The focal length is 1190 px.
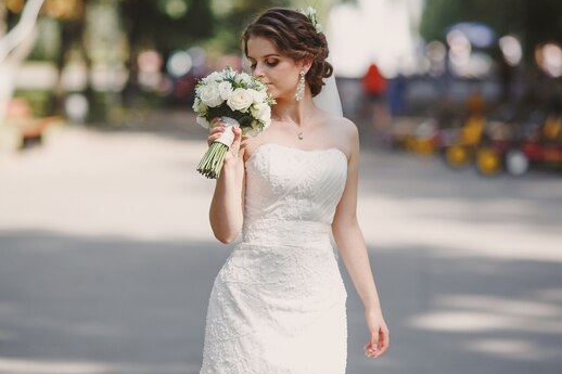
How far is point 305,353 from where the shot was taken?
3.95m

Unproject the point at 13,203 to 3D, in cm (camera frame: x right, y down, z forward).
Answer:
(-357, 22, 1584)

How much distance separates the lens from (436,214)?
50.1 feet

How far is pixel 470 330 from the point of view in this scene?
8.58 m

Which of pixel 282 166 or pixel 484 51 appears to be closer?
pixel 282 166

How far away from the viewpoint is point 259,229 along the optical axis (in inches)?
157

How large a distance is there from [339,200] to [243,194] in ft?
1.16

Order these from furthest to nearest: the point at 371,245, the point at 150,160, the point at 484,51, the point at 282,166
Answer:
1. the point at 484,51
2. the point at 150,160
3. the point at 371,245
4. the point at 282,166

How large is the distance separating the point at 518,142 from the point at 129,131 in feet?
45.1

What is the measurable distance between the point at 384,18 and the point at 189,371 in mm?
53517

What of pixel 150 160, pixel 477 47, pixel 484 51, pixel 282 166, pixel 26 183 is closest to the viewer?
pixel 282 166

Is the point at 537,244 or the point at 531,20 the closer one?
the point at 537,244

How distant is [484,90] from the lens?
46.0 m

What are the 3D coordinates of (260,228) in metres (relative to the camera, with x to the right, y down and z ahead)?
(-0.07, 0.14, 3.99)

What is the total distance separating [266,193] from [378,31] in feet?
181

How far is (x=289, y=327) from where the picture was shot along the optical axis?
3947 millimetres

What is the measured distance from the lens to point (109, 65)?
3714 cm

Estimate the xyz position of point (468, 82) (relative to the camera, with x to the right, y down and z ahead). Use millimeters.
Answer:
(6940, -3863, 44131)

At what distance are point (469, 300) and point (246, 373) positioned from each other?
19.7ft

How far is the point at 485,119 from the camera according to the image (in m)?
22.4

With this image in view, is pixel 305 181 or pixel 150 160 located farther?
pixel 150 160

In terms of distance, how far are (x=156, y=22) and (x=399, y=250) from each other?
3363 centimetres

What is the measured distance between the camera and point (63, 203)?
52.3 ft
